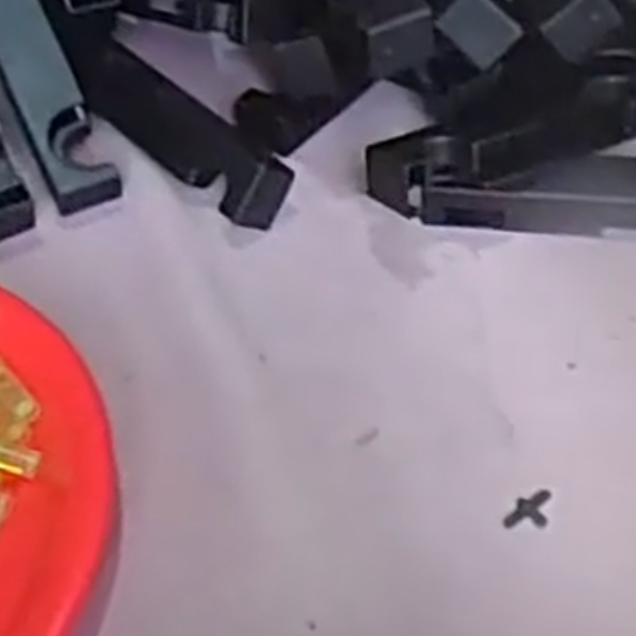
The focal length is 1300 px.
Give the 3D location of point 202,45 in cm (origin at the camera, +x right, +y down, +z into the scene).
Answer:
(-6.1, -14.5, 68.7)

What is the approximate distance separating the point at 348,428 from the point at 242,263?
0.103m

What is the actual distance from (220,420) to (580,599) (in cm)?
15.0

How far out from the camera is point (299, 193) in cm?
60.0

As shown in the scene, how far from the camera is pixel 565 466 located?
1.605 feet

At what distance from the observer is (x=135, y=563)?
47.0 centimetres

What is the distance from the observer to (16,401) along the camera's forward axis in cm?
51.5

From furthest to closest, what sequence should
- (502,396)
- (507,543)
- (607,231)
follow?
(607,231)
(502,396)
(507,543)

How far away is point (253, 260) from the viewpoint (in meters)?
0.574

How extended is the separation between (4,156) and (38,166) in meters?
0.016

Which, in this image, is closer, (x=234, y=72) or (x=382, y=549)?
(x=382, y=549)

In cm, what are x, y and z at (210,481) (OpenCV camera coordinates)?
(-3.9, 6.0, 48.9)

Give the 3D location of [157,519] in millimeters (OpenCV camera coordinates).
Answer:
(-58, 72, 480)

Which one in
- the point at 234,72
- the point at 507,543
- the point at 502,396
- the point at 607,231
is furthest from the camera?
the point at 234,72

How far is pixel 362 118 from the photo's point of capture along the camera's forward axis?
635 millimetres

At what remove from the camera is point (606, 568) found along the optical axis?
1.510 ft

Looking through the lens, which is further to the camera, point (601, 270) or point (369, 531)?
point (601, 270)

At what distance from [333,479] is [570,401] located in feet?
0.327

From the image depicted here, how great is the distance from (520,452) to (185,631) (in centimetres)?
14.1

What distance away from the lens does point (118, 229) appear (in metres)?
0.601

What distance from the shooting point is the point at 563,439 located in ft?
1.632

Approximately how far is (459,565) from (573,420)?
7.9cm

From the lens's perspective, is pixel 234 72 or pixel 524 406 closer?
pixel 524 406
